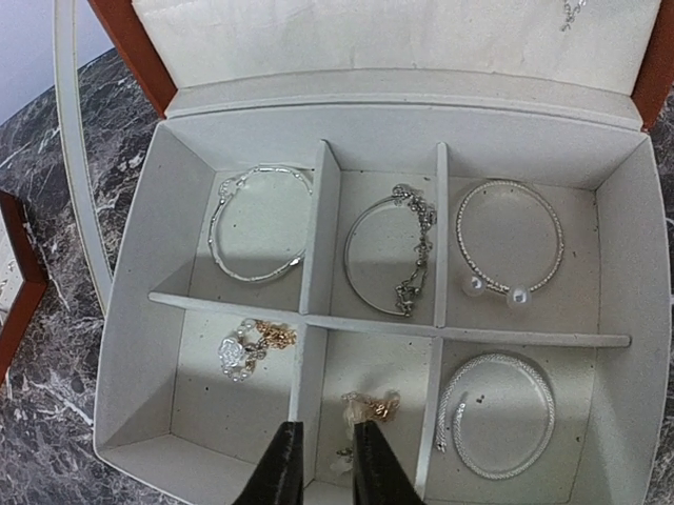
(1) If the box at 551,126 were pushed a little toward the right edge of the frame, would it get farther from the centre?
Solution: yes
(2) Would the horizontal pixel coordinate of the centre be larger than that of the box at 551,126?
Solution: no
